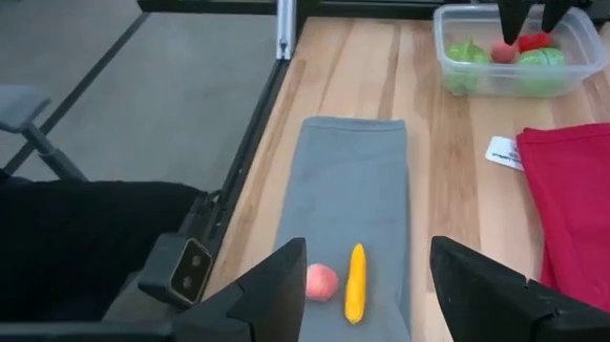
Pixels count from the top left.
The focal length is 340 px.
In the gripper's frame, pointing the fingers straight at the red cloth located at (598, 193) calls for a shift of 22.8 centimetres to the right and 5.5 centimetres down.
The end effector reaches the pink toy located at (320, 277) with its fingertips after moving 2.3 centimetres to the left, 10.0 centimetres down and 12.7 centimetres forward.
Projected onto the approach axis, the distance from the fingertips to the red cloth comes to 19.2 centimetres.
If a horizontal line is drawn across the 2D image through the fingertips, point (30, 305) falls below it.
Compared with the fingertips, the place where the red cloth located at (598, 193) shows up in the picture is higher.
